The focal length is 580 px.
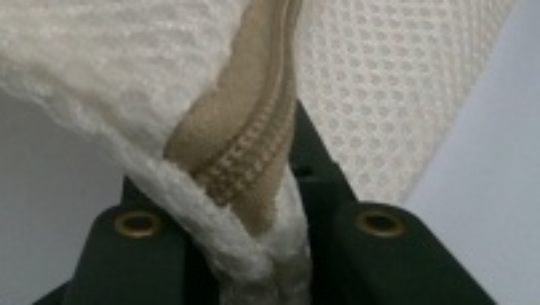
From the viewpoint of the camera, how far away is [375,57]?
5.58 inches

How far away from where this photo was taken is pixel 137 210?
7.5 centimetres

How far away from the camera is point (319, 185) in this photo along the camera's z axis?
0.082 metres

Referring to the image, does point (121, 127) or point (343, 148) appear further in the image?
point (343, 148)

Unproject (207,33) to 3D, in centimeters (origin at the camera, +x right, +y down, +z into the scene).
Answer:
(-0.8, -1.6, 7.5)

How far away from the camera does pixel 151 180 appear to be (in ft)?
0.232

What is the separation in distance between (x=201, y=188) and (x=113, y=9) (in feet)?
0.086

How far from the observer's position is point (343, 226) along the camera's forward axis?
74mm

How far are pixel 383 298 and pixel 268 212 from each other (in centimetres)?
1.8

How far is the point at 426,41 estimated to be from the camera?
0.157 metres

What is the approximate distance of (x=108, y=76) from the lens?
0.228 ft

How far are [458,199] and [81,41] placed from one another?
107 millimetres

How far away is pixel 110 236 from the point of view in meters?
0.069

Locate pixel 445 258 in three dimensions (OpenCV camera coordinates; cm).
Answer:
(1.9, 1.1, 6.9)

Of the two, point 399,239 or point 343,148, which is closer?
point 399,239

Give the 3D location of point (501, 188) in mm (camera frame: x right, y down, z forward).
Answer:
(56, 8, 156)

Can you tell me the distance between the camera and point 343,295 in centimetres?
7.2

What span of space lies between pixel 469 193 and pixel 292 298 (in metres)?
0.085
